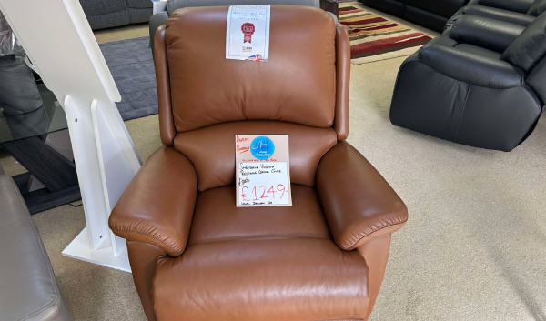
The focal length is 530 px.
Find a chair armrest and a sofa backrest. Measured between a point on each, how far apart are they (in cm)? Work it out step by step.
Chair armrest: at (357, 198), depth ≈ 185.4 cm
Sofa backrest: at (252, 89), depth ≈ 206.4 cm
Difference across the image ≈ 55.5 cm
Depth difference = 206.4 − 185.4 = 21.0 cm
Straight-line distance = √(difference across the image² + depth difference²) = √(55.5² + 21.0²) = 59.3 cm
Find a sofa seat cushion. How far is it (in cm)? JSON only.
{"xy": [256, 219], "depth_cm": 194.9}
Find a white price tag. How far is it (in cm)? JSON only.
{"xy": [262, 170], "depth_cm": 209.2}
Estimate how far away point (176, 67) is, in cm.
205.0
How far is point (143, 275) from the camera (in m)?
1.825
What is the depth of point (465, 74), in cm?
284.2
